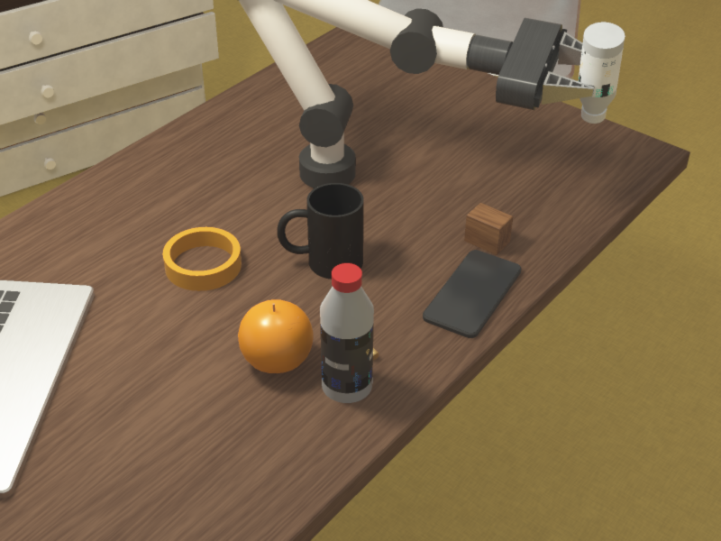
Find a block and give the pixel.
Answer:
(488, 228)

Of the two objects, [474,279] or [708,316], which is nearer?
[474,279]

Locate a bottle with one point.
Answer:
[600, 68]

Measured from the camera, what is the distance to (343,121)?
1371 mm

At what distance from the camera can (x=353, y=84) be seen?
1.641m

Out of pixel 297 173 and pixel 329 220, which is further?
pixel 297 173

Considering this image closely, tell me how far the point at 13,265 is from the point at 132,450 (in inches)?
13.69

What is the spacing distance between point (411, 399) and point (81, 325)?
1.273 ft

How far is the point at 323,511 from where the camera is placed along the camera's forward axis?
40.85 inches

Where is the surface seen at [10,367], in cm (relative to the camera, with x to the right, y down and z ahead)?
(-37.9, 10.5, 116.2)

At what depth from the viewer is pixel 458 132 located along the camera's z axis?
1.542m

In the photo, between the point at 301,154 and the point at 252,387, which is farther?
the point at 301,154

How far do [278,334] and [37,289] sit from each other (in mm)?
325

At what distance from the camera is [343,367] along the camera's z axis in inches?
43.58

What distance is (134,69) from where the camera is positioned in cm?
246.9

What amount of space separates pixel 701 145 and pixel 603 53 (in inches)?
65.91

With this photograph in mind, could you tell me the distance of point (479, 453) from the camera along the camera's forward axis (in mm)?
1995

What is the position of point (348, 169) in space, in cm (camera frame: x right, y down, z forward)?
(-1.6, -13.3, 142.0)

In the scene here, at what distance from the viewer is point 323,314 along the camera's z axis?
1080mm
